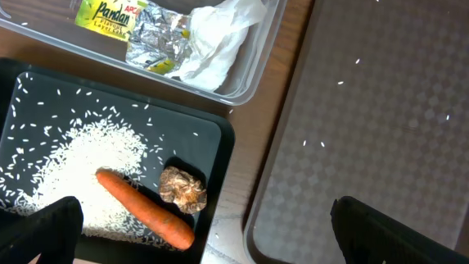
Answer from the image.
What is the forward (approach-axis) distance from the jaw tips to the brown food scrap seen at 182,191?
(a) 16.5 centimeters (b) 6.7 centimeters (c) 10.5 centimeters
a
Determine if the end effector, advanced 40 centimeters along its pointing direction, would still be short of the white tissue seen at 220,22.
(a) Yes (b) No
b
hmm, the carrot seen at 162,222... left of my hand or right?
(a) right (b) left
b
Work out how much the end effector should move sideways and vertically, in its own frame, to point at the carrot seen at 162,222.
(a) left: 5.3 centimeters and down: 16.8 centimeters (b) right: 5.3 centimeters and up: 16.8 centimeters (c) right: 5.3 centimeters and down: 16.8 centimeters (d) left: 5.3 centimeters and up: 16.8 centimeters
a
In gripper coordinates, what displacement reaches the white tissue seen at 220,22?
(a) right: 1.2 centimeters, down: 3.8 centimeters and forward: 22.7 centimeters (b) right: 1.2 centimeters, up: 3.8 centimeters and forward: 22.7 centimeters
b
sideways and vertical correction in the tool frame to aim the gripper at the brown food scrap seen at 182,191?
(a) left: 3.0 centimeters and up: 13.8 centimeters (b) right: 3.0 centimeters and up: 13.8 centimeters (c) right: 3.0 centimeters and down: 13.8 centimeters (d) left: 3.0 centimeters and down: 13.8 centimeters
d
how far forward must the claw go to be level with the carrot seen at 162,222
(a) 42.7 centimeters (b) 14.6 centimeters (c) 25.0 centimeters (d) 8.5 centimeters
b
